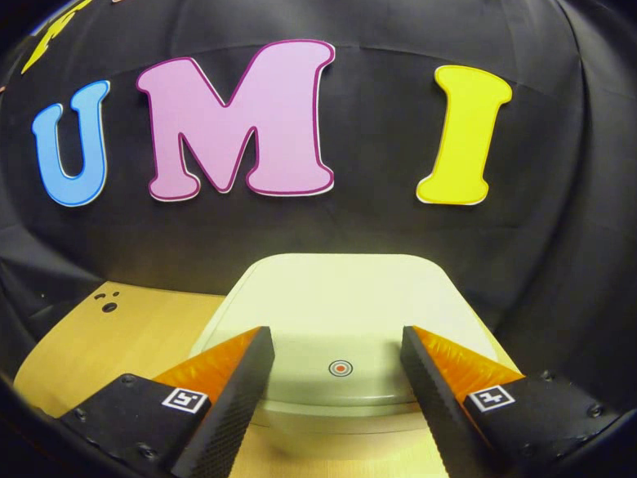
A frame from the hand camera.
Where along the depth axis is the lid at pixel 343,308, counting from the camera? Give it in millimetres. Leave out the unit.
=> 207
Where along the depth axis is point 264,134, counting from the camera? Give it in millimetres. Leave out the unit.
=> 384
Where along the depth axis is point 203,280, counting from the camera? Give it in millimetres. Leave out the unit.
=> 585
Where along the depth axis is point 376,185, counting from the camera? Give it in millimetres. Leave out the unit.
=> 438
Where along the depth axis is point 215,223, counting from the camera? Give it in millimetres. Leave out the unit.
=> 479
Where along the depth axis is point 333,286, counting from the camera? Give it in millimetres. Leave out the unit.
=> 240
